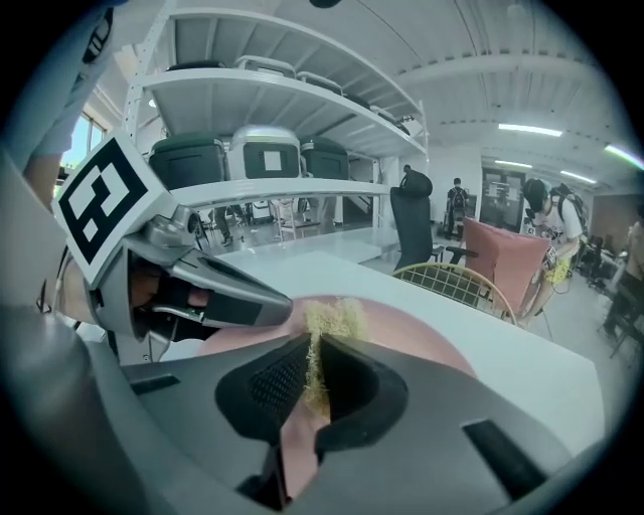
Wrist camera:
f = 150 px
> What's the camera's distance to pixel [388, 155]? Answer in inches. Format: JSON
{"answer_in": 51.9}
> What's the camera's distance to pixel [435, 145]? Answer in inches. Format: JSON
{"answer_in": 115.7}
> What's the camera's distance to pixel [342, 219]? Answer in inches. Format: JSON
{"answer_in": 153.7}
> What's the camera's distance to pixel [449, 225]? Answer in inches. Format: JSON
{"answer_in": 135.0}
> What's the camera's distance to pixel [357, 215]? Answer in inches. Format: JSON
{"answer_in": 163.9}
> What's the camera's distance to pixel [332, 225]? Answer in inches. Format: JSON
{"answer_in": 70.6}
